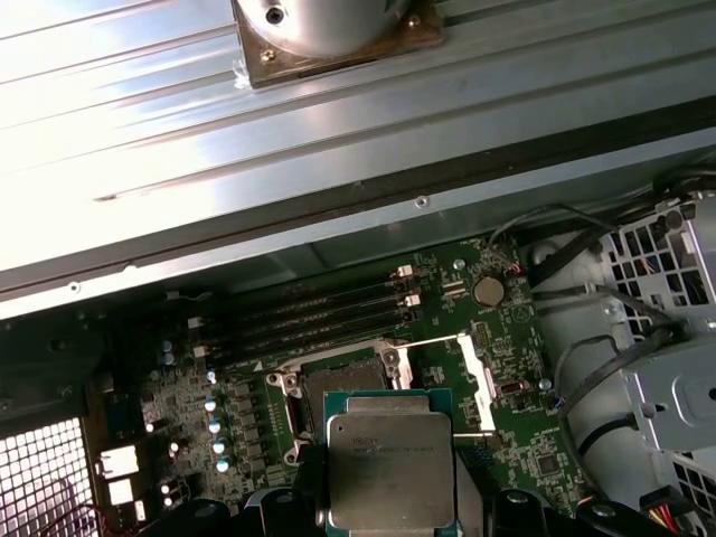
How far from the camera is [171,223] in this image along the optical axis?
325mm

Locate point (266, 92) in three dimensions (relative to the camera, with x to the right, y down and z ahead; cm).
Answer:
(-6.9, -13.8, 33.4)

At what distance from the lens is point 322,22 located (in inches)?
11.97

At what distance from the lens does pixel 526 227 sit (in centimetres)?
32.3

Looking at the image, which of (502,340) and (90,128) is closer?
(502,340)

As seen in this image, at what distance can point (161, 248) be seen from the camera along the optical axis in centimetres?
17.5

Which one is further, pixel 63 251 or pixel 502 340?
pixel 63 251

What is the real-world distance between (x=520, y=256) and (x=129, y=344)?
285 mm

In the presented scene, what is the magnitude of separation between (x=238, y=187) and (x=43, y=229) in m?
0.153

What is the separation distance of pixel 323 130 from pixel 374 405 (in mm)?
234

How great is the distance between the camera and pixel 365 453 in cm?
14.7

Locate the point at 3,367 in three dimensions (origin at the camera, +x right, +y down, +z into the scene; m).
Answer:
(-0.160, 0.042, 0.197)

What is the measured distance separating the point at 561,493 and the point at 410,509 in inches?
8.00

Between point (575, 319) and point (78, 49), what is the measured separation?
43.3cm

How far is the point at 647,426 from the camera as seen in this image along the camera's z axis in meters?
0.221

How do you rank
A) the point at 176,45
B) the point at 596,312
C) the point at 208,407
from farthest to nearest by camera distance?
the point at 176,45
the point at 596,312
the point at 208,407

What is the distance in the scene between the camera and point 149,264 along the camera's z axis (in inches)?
6.68

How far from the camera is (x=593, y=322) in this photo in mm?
320

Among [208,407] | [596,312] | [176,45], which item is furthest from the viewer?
[176,45]

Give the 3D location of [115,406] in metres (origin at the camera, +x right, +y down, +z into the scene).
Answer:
(-0.167, 0.091, 0.302)

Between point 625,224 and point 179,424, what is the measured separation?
1.089 feet

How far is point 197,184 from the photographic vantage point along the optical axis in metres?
0.328
